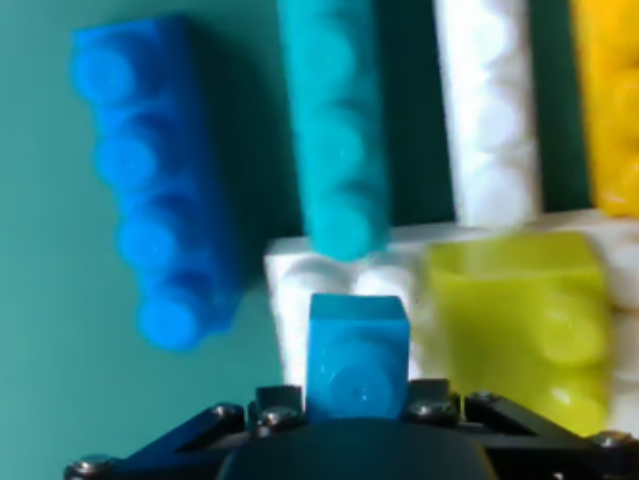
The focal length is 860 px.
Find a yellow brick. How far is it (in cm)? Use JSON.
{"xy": [519, 285], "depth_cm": 31.0}
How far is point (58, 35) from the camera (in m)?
0.362
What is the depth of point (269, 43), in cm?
35.9
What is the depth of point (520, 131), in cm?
32.7
